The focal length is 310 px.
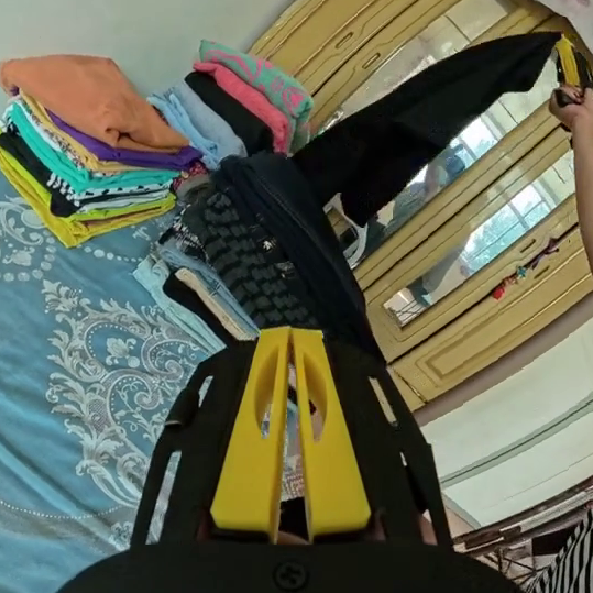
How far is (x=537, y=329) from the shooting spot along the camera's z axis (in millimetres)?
1556

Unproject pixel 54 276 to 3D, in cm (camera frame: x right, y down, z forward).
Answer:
(-44.3, -5.2, 47.1)

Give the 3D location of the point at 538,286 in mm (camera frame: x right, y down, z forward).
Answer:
(1336, -103, 1424)

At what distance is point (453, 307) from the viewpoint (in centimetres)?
165.0

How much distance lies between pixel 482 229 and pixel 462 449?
168.3 cm

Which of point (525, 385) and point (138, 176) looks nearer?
point (138, 176)

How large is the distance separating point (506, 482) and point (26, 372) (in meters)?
3.232

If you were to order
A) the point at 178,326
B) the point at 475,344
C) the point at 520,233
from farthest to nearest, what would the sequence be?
the point at 475,344
the point at 520,233
the point at 178,326

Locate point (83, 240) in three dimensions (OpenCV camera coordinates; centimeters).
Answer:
(-45.0, -13.4, 56.9)

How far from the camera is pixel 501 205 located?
1325mm

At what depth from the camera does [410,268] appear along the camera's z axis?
1.625 meters

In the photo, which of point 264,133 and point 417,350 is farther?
point 417,350

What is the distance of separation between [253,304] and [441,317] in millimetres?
1477

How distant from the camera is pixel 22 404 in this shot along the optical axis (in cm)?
30.1

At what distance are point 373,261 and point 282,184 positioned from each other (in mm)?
1224

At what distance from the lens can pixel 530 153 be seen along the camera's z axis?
3.759ft

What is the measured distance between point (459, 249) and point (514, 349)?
812 millimetres

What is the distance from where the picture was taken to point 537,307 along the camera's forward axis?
1.488 m

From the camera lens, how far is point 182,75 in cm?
103.7

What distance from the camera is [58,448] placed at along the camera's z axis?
0.300 metres

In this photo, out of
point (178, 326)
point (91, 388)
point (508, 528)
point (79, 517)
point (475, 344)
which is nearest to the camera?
point (79, 517)

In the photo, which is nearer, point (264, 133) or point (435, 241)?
point (264, 133)

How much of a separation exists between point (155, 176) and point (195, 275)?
0.339 meters
